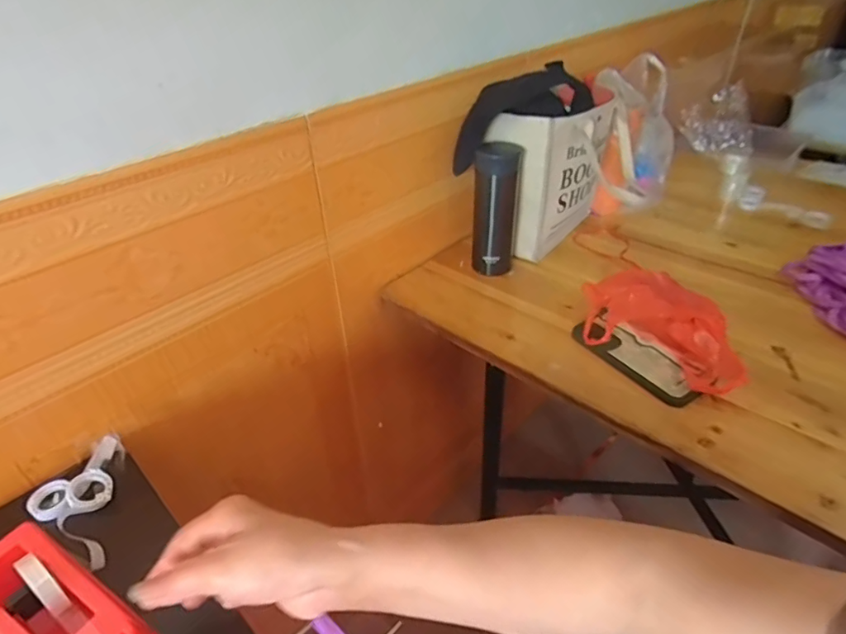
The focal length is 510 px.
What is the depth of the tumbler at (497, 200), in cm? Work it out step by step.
Edges: (502, 141), (487, 276)
Real span ~ 20.6 cm
Span in pixels = sqrt((502 - 487)**2 + (276 - 141)**2) = 136 px
Depth = focal length * real span / span in pixels = 510 * 20.6 / 136 = 77.2 cm
